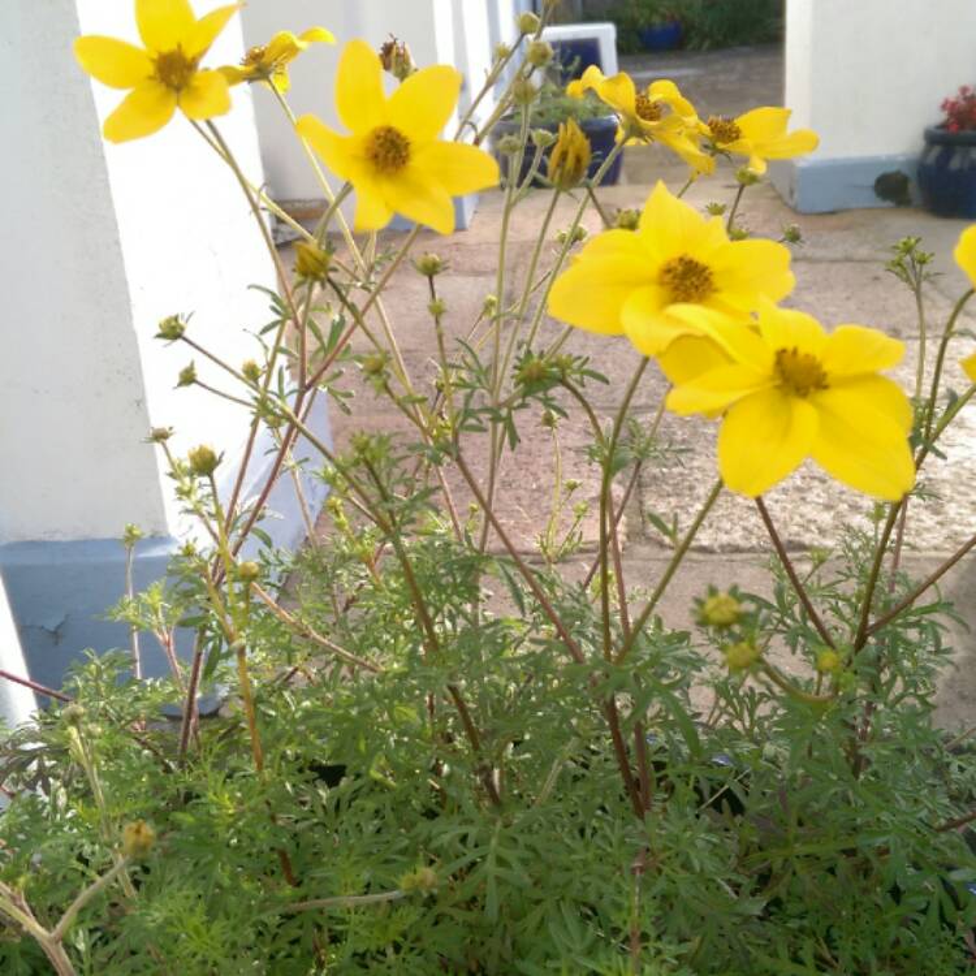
Query: What's the distance to the slender stem @ [669, 571] from the camera position? Answer in a sentence.
Result: The slender stem @ [669, 571] sits about 36.9 centimetres away.
Query: Quick one: the yellow petal @ [863, 441] or the brown stem @ [793, 574], which is farther out from the camera? Answer in a sentence.
Result: The brown stem is more distant.
Query: Which lies at the greater depth: the spot at [647, 837] or the yellow flower @ [803, 404]? Tell me briefly.
Result: Farther: the spot at [647, 837]
Query: Find the depth of the spot at [555, 103]. Tell me briefly.
Result: Somewhere near 45.7 centimetres.
Query: If I drew a straight line from the yellow flower @ [803, 404] to the spot at [791, 380], how long would it be? Answer in a sentence.
Result: That's roughly 0.6 centimetres.
Query: What's the distance to the spot at [840, 413] from the camera position? Answer in a sentence.
Result: The spot at [840, 413] sits about 33.6 centimetres away.
